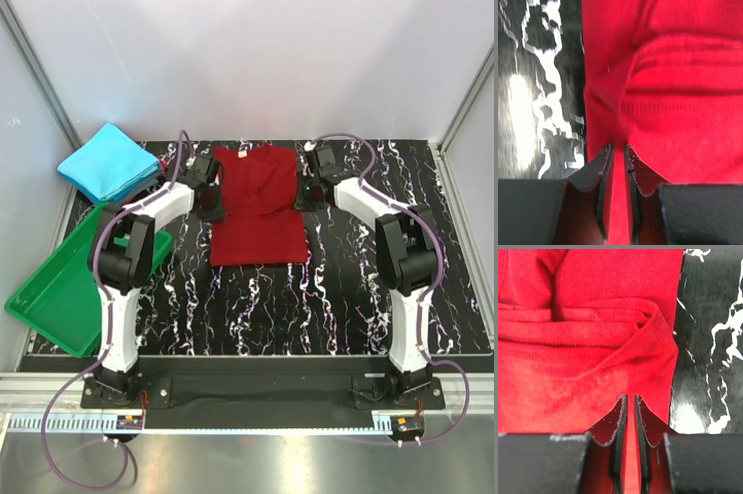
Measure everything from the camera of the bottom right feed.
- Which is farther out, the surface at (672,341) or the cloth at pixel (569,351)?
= cloth at pixel (569,351)
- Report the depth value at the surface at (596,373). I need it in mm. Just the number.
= 190
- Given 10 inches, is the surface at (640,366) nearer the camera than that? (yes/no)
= Yes
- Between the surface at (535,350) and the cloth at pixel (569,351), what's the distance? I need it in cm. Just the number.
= 3.7
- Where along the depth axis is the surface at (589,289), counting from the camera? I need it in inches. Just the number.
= 7.1
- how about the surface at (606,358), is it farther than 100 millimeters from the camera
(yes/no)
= Yes
